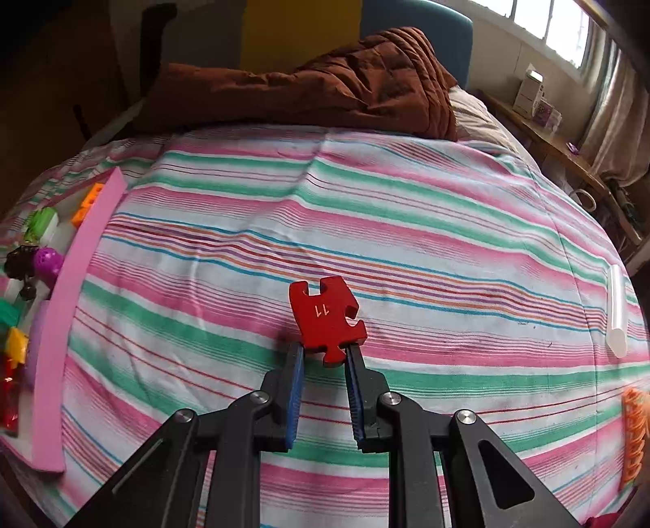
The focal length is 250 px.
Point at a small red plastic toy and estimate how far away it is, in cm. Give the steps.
Pixel: (319, 316)
Endpoints: (299, 329), (357, 311)
Apparent size = sqrt((357 - 299)^2 + (329 - 311)^2) = 61 px
True size: about 3.1 cm
Depth = focal length * true size / apparent size = 250 * 3.1 / 61 = 12.7 cm
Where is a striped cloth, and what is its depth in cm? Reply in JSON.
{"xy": [475, 272], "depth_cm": 17.2}
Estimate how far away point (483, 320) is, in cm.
15.1
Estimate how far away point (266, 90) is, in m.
0.228
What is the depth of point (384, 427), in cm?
6.8
